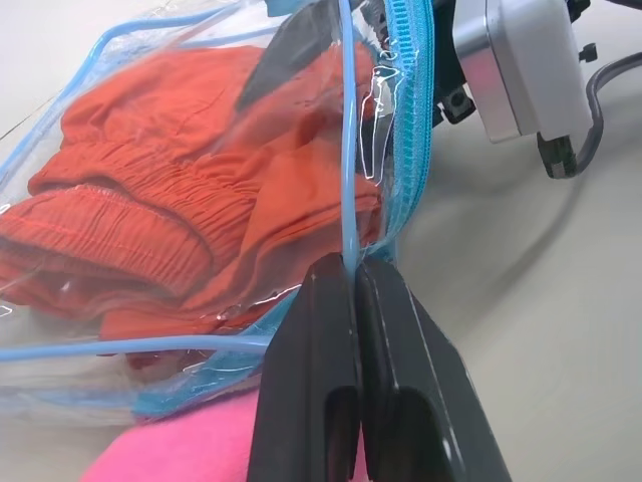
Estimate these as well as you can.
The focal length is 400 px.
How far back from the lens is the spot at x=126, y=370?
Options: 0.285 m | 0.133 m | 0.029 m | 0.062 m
0.133 m
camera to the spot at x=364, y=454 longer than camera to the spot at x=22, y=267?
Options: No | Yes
No
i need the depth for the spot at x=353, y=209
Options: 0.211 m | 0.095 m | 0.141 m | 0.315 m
0.095 m
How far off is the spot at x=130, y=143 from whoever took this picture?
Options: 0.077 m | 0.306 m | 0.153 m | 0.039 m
0.153 m
